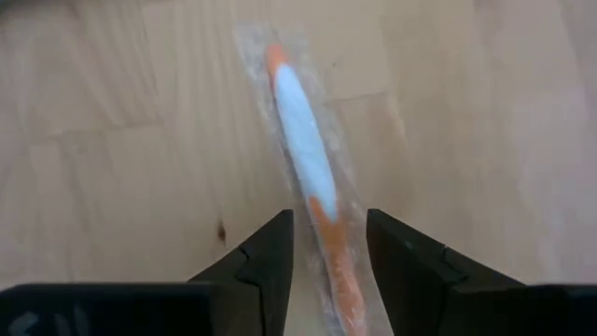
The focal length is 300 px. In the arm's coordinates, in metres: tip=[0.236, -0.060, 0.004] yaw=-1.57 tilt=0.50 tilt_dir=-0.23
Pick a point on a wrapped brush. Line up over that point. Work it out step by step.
Wrapped brush: pixel (303, 159)
Spot straight below the gripper: (325, 220)
Gap right in the image ≈ -0.008 m
Gap up in the image ≈ 0.023 m
Image right, in the arm's axes = (cos(yaw), sin(yaw)) = (cos(-1.57), sin(-1.57)) = (0.001, -1.000)
Image up, in the arm's axes = (-sin(yaw), cos(yaw)) = (1.000, 0.001)
Move = gap right × image right + gap up × image up = -0.008 × (0.001, -1.000) + 0.023 × (1.000, 0.001) = (0.023, 0.008) m
New position = tip + move = (0.236, -0.060) + (0.023, 0.008) = (0.259, -0.052) m
Length of the move = √(0.023² + 0.008²) = 0.024 m
Lined up to begin with (within 0.02 m)? 0.024 ≥ 0.02, so no
